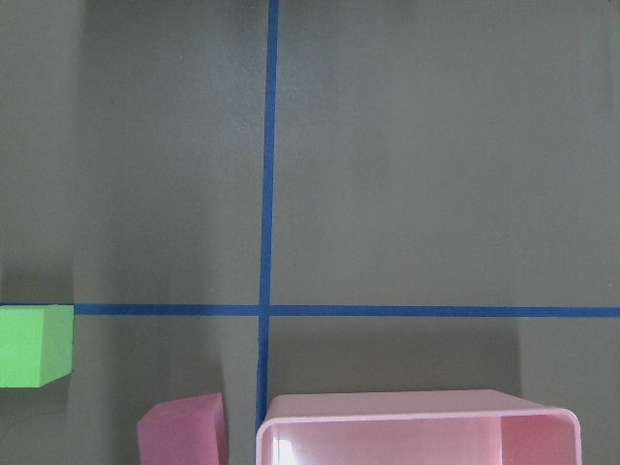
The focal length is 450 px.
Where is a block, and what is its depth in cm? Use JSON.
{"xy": [35, 331], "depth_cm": 35.2}
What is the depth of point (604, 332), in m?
0.455
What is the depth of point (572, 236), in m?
0.462
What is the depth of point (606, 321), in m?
0.457
